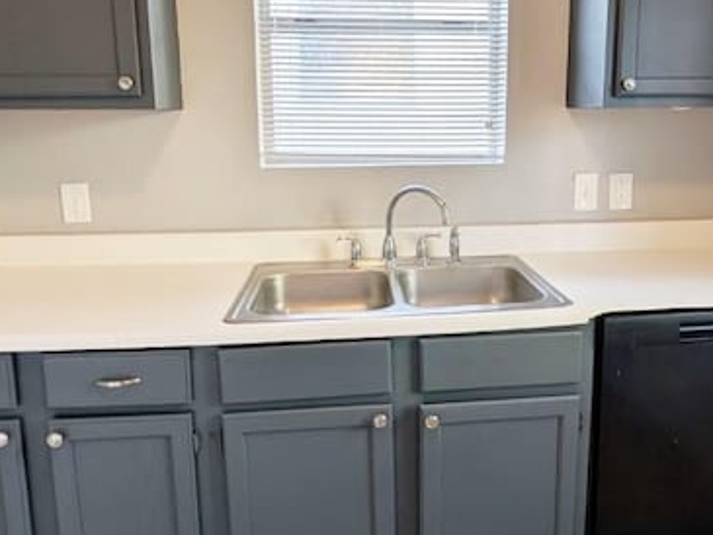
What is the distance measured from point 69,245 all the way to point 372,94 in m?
1.08

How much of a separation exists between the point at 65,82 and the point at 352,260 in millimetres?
958

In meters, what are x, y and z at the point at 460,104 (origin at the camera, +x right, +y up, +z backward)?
(0.35, 0.55, -2.08)

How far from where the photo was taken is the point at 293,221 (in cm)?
215

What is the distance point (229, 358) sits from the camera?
1568 millimetres

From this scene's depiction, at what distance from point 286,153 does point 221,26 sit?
1.45ft

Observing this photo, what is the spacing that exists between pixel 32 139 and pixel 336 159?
0.94 metres

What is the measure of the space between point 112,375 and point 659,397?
136 cm

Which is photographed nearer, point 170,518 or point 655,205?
point 170,518

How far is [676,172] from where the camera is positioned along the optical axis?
213 cm

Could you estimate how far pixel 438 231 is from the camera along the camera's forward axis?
7.05 ft

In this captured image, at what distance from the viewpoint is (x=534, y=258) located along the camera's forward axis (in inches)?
82.3

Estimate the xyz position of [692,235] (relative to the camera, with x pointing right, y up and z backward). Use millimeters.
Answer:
(1180, 114, -2156)

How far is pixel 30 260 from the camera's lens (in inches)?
84.3

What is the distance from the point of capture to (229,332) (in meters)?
1.55

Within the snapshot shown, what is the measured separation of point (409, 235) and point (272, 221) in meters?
0.45

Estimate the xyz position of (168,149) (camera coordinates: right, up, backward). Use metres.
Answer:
(-0.59, 0.38, -2.09)

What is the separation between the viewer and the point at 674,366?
163cm

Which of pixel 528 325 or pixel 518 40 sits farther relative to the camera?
pixel 518 40

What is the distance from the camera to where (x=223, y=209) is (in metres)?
2.14
